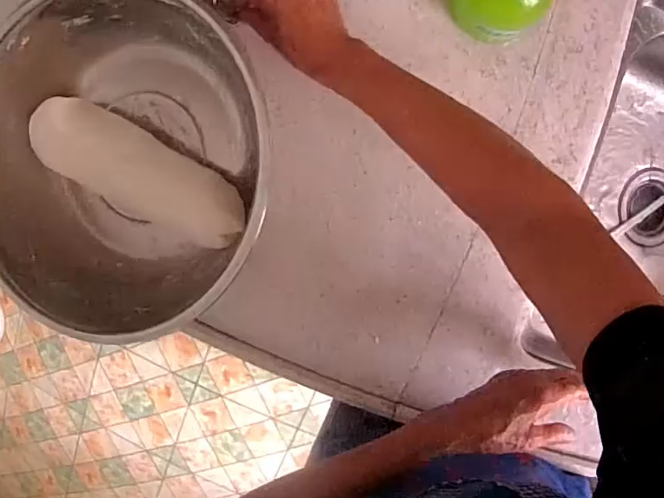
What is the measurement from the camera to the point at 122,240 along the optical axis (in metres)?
0.52

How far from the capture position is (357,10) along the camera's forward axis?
450 mm

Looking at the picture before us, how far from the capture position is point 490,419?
1.210 ft

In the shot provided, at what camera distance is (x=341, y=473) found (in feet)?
1.25

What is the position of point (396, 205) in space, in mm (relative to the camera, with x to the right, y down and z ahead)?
(59, -38, 482)

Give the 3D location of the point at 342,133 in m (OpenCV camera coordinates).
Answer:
(0.010, -0.103, 0.473)

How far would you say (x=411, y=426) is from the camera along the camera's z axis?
15.05 inches

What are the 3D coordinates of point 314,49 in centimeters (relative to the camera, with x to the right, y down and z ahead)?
(-1.3, -15.2, 38.9)

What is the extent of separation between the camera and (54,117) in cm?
45.3

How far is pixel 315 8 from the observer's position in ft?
1.28

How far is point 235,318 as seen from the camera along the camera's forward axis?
19.92 inches

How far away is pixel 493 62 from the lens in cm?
44.8
